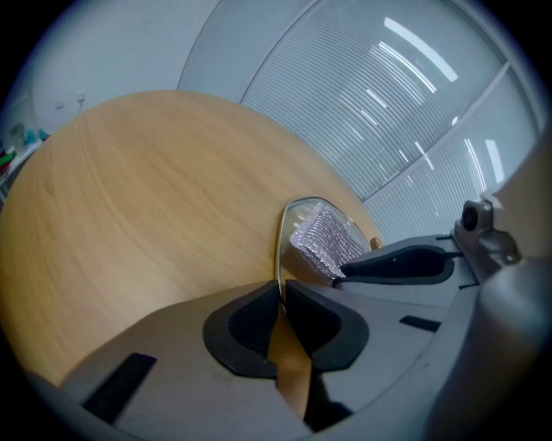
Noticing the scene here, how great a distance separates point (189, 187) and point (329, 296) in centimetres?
16.1

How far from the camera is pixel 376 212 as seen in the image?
2.161 feet

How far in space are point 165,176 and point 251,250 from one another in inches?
4.82

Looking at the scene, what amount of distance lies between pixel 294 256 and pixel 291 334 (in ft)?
0.271

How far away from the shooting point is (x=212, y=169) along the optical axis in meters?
0.154

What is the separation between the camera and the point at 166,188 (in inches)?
4.13

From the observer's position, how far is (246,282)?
0.105 meters

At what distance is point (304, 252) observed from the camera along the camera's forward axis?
0.317 ft

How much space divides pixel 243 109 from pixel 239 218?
1.709ft

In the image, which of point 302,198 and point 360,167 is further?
point 360,167

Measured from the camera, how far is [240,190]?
0.531ft

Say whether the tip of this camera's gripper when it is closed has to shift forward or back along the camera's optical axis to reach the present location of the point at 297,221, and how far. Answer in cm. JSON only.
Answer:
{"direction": "forward", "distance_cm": 8.0}

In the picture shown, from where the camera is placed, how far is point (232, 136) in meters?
0.234

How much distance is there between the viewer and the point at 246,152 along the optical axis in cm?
22.7

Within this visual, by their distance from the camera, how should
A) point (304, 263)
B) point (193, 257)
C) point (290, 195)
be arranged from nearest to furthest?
point (193, 257) < point (304, 263) < point (290, 195)

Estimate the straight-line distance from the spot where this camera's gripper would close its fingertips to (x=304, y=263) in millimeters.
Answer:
48

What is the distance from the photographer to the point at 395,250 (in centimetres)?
9.3

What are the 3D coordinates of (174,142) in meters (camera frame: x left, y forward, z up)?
(0.145, 0.139, 0.109)

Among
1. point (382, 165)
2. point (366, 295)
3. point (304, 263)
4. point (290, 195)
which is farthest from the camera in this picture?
point (382, 165)

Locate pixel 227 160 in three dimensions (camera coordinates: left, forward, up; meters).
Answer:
(0.076, 0.181, 0.090)

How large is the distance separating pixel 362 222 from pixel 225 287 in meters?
0.473

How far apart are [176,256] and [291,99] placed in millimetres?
891

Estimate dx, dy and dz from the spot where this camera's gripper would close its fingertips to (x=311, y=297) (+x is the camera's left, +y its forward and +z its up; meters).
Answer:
(-0.015, -0.032, 0.001)

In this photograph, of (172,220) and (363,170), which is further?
(363,170)

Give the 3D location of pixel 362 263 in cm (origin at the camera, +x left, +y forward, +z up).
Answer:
(-7.3, 9.7, -3.8)

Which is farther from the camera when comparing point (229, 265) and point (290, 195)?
point (290, 195)

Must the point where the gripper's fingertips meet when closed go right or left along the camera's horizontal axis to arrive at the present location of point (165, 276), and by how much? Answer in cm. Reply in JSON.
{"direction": "left", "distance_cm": 8.8}
